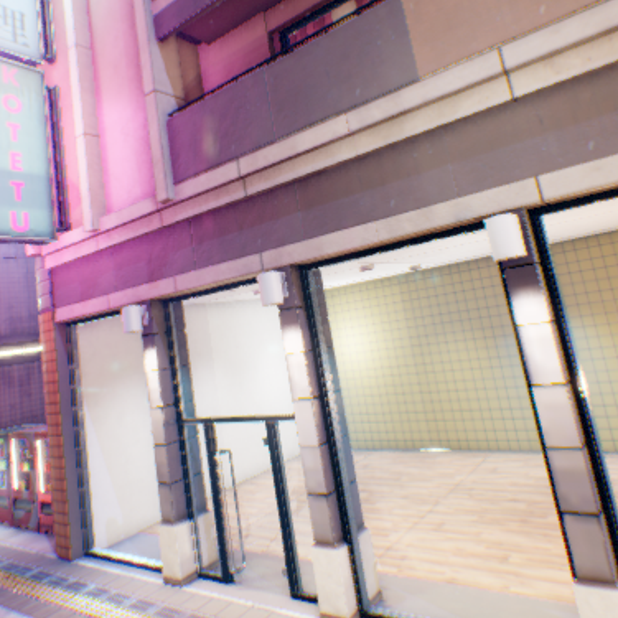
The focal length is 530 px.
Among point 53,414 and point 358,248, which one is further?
point 53,414

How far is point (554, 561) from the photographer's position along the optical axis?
7682 mm

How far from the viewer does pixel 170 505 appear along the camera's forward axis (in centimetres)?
847

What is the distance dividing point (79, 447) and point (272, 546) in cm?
401

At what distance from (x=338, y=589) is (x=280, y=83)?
619 cm

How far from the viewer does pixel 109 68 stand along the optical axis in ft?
28.6

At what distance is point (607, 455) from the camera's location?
38.2 ft

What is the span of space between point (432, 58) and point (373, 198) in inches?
64.9

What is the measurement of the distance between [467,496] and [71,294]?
26.8 feet

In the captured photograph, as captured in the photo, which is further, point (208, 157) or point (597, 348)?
point (597, 348)

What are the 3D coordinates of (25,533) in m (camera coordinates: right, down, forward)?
(-6.21, 4.77, 11.88)

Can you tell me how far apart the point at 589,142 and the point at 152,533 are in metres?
10.0

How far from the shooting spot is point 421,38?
214 inches

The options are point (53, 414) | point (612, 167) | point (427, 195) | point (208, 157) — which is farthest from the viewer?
point (53, 414)

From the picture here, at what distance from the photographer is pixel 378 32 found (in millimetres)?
5687

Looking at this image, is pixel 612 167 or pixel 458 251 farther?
pixel 458 251

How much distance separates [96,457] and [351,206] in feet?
24.6

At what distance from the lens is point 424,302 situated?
1379cm

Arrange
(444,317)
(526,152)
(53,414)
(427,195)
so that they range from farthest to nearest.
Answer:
(444,317), (53,414), (427,195), (526,152)

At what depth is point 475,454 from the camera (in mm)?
13088

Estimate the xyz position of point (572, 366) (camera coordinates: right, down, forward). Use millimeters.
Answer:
(2478, 494, 5376)

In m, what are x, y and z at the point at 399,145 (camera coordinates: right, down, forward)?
(1.02, -1.88, 5.89)

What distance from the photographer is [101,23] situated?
8.81 meters
